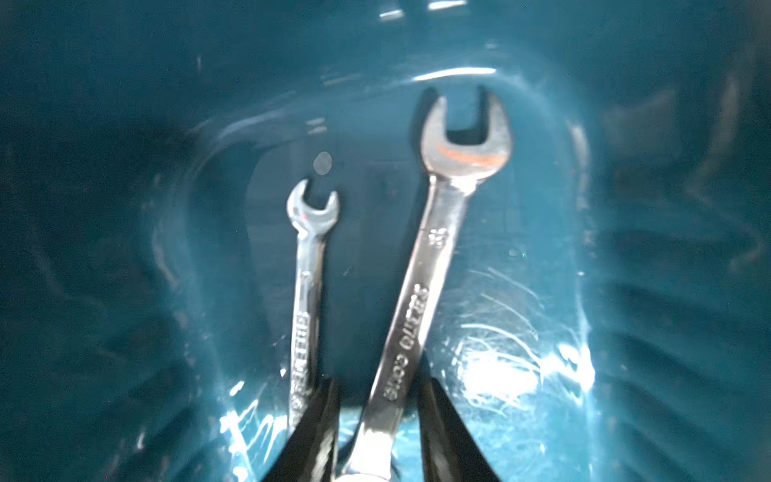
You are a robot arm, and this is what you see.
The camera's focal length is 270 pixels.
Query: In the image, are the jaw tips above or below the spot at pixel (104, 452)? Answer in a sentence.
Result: The jaw tips appear above the spot at pixel (104, 452) in the image.
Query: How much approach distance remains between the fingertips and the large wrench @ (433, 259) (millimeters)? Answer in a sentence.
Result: I'd say 12 mm.
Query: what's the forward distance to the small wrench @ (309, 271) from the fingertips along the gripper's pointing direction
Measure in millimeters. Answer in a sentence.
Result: That'd be 14 mm.
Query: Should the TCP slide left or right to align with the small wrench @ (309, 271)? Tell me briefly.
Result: left
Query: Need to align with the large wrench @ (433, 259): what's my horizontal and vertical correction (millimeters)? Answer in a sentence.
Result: You'd go 16 mm right and 43 mm up.
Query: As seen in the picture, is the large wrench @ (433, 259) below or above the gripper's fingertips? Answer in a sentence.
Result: The large wrench @ (433, 259) appears above the gripper's fingertips in the picture.
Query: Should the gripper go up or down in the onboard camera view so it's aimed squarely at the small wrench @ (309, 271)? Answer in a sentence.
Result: Head up to aim at the small wrench @ (309, 271).
